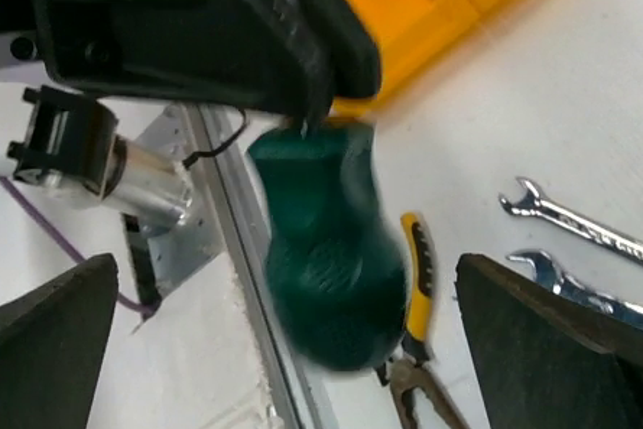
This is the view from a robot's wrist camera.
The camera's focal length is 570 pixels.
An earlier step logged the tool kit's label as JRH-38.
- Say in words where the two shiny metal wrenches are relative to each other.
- The two wrenches lie next to each other on the white surface.
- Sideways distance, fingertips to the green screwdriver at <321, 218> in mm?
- right: 9 millimeters
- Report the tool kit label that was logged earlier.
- The tool kit's label was logged as JRH-38.
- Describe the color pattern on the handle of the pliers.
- Yellow with black sections
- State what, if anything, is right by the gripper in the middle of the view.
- A dark green, bulb-shaped handle is right by the gripper, though it isn't clear whether it is being held.
